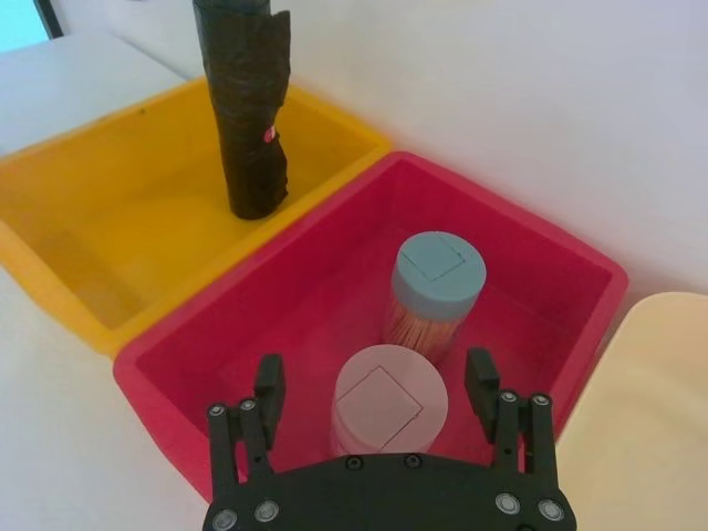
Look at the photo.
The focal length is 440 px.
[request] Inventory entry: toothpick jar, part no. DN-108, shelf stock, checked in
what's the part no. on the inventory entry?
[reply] The part number is DN-108.
[request] Using depth, how far is point (x=73, y=148) from point (x=38, y=159)? Reply in plain English.
[reply] Straight line: 0.9 inches.
[request] Please give distance of the pink-lidded jar seen at (x=387, y=399) from the blue-lidded jar seen at (x=439, y=276). Reply in plain English.
[reply] They're about 2.9 inches apart.
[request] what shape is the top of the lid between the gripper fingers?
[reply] round
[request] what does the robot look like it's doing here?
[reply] It looks to be picking up or placing small containers in colored bins.
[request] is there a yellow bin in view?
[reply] yes, there is
